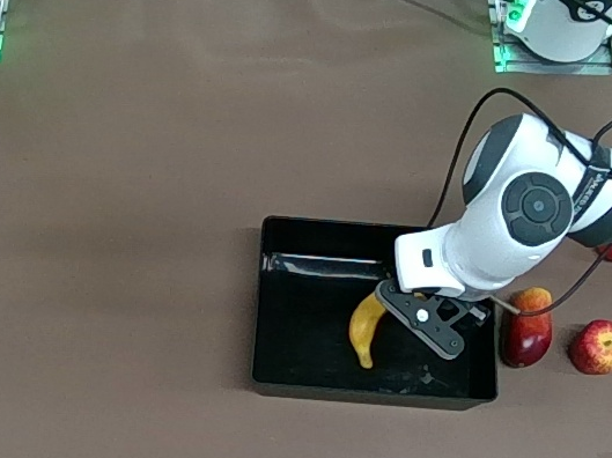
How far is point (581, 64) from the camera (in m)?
1.261
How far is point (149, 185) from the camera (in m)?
1.188
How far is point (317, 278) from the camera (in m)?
1.132
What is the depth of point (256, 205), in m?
1.176
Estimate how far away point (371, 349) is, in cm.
107.6
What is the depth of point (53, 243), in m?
1.155
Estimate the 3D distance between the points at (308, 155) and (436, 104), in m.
0.233
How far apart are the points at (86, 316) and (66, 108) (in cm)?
36.4
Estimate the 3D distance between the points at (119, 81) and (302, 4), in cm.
33.5
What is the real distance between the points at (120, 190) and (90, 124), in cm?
13.0
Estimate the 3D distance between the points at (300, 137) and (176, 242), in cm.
26.8
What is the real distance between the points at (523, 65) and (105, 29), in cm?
70.7
